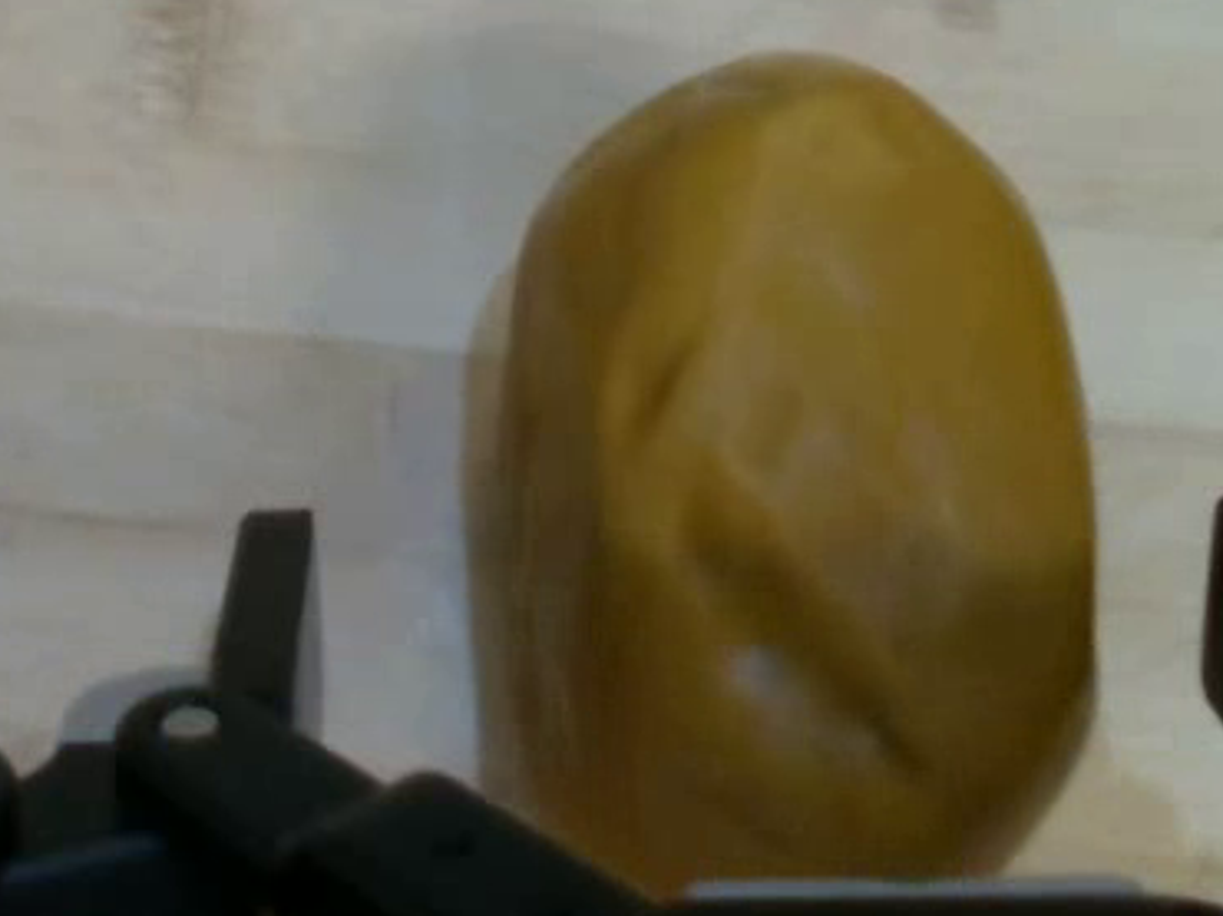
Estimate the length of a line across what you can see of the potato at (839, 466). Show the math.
Actual size ≈ 5.9 cm
Edges: (493, 486), (1087, 453)
Size in pixels = √((1087 − 493)² + (486 − 453)²) = 595 px
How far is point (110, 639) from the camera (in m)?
0.229
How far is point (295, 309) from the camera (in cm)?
24.2
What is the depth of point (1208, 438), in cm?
23.7
